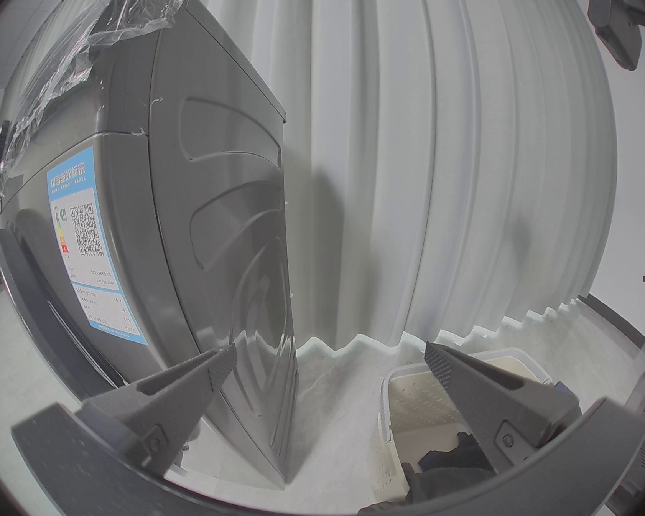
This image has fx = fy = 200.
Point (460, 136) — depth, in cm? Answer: 49.7cm
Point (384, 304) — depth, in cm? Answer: 75.4cm
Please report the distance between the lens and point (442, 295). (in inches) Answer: 27.6in
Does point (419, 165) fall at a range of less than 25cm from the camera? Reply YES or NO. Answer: NO
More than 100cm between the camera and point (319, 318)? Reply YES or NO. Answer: NO
